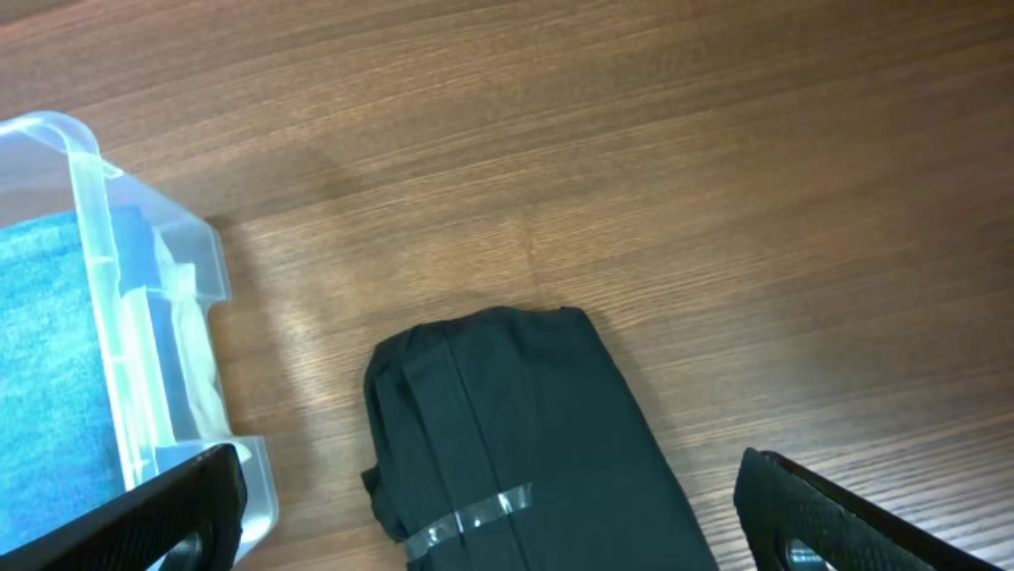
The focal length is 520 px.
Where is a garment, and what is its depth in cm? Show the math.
Pixel: (523, 452)
Endpoints: (373, 438), (655, 438)
Size in the image = 655 - 373 = 282 px
Real size: about 17.9 cm
Depth = focal length * real size / size in the image = 520 * 17.9 / 282 = 33.0 cm
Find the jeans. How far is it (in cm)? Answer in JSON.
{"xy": [48, 365], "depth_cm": 29.0}
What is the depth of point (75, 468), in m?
0.277
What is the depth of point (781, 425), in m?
0.346
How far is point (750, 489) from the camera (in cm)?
9.2
